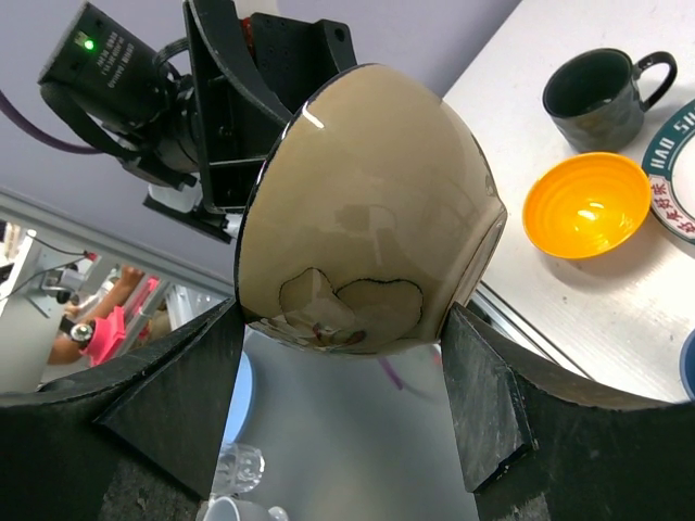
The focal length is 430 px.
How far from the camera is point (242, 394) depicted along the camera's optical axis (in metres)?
0.771

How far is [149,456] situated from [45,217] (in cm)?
62.1

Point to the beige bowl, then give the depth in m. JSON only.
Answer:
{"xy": [370, 195], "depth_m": 0.117}

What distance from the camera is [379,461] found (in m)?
0.543

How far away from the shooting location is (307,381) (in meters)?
0.687

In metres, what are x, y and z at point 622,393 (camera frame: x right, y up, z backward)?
(0.046, -0.023, -0.073)

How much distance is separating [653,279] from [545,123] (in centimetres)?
26.3

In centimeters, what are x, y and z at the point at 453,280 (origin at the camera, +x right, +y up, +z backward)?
(3.0, -0.7, -13.1)

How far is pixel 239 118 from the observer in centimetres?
21.0

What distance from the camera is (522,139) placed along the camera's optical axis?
1.959 ft

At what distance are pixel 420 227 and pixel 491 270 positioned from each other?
456 millimetres

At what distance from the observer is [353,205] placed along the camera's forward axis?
0.117m

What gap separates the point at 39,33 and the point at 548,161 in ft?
2.070

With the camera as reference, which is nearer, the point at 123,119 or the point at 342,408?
the point at 123,119

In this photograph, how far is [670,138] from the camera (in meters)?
0.448

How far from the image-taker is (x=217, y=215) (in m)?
0.575

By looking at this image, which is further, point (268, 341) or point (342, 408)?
point (268, 341)

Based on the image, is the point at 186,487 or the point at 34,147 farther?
the point at 34,147
